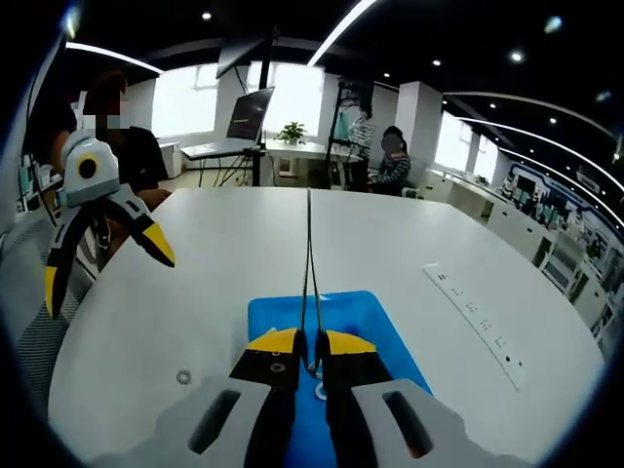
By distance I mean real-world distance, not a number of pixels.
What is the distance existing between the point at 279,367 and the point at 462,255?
1.640 feet

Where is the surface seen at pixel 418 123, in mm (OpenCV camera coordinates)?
(1990, -2164, 3078)

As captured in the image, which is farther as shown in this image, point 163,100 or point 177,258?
point 163,100

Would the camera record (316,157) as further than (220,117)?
No

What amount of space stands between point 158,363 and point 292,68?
459.5 centimetres

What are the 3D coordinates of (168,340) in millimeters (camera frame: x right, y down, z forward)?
(-151, 107, 155)

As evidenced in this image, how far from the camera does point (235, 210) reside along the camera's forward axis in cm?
45.9

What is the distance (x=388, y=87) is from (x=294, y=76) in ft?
6.655

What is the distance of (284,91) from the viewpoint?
328.7 centimetres

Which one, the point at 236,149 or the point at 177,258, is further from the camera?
the point at 236,149

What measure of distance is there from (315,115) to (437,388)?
441.1cm

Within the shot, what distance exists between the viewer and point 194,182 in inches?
119.59

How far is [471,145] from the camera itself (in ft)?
13.007

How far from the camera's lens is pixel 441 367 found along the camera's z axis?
163 mm

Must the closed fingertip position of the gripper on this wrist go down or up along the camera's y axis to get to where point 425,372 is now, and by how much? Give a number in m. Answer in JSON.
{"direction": "down", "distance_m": 0.082}

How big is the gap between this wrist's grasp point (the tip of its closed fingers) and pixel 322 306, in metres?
0.063

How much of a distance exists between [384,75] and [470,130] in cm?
289.8

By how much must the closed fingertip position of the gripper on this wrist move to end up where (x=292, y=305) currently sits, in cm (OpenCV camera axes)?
(-2.2, -0.1, 5.2)

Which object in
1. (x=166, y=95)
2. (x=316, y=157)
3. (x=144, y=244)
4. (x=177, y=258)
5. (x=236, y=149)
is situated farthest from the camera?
(x=166, y=95)

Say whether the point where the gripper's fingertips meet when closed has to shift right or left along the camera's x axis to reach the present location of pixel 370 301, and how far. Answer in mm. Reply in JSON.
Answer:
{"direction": "right", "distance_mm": 52}

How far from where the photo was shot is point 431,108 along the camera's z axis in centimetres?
295.1

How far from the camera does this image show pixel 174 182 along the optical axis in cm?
299.5

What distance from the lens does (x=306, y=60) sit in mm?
2986

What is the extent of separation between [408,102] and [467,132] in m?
2.348

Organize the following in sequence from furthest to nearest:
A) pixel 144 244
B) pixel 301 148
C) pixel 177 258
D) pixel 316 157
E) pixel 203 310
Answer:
pixel 301 148 → pixel 316 157 → pixel 177 258 → pixel 203 310 → pixel 144 244

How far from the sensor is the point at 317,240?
1.257ft

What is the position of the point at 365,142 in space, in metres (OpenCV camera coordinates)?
(0.510, -0.936, 1.831)
